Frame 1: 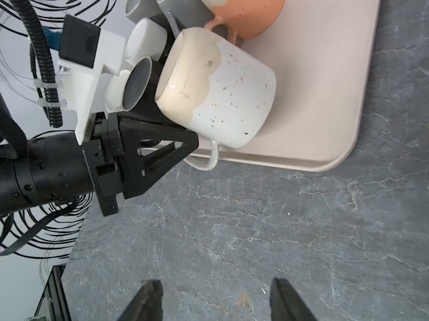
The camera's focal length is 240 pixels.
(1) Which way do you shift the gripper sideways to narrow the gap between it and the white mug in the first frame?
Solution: left
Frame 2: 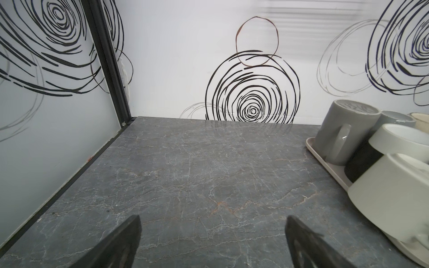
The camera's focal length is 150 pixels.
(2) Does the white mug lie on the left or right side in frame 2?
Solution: right
